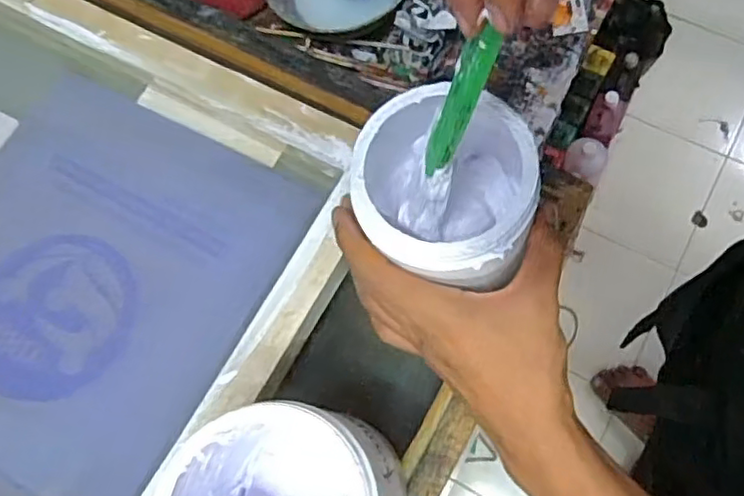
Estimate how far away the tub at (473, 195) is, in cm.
36.4
